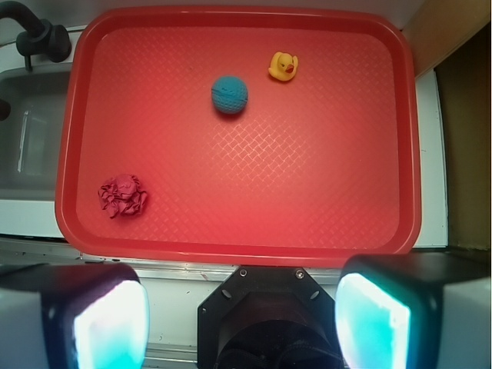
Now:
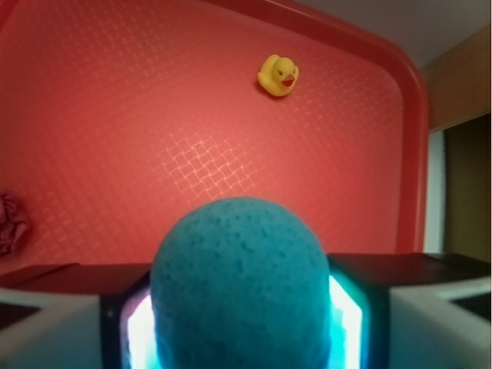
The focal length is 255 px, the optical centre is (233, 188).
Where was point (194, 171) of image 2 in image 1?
[238, 144]
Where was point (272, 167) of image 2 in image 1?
[290, 131]
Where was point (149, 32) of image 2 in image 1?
[191, 60]
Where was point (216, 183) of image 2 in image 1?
[254, 149]
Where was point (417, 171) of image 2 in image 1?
[408, 111]
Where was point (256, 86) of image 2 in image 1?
[269, 77]
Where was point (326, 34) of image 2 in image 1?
[315, 23]
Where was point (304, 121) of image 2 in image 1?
[309, 93]
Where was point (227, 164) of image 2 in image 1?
[259, 135]
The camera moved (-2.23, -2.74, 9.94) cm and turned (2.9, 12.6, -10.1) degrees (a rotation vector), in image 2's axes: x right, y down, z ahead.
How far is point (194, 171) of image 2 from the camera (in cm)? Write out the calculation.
Same point in image 1: (238, 144)
Lens distortion: small
Without the rotation = (238, 144) rotated by (-2.9, -12.6, 10.1) degrees = (188, 153)
Disparity in y = 153 − 171 = -18 px
Pixels from centre = 153 − 188 = -35 px
Depth = (focal length × move down − pixels from centre × move ahead) / disparity = (255 × (-2.74) − (-35) × 9.94) / (-18) = (-698.7 − (-347.9)) / (-18) = -350.8 / (-18) = 19.5 cm
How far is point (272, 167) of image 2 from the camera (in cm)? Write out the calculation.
Same point in image 1: (290, 131)
Lens distortion: small
Without the rotation = (290, 131) rotated by (-2.9, -12.6, 10.1) degrees = (241, 151)
Disparity in x = 241 − 272 = -31 px
Pixels from centre = 241 − 233 = 8 px
Depth = (focal length × move right − pixels from centre × move ahead) / disparity = (255 × (-2.23) − 8 × 9.94) / (-31) = (-568.65 − 79.52) / (-31) = -648.17 / (-31) = 20.9 cm
